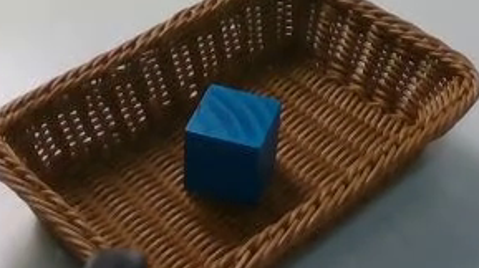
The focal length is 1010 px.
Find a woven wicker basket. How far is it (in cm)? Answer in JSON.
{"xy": [90, 148], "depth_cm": 68.1}
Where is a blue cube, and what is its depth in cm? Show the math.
Position in the image: (232, 129)
Edge pixels: (224, 201), (236, 89)
Size in the image = sqrt((236 - 224)^2 + (201 - 89)^2) = 113 px
Physical size: about 7.2 cm
Depth = focal length * physical size / size in the image = 1010 * 7.2 / 113 = 64.4 cm
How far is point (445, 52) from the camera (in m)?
0.689
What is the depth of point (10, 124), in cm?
63.2
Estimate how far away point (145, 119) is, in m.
0.707
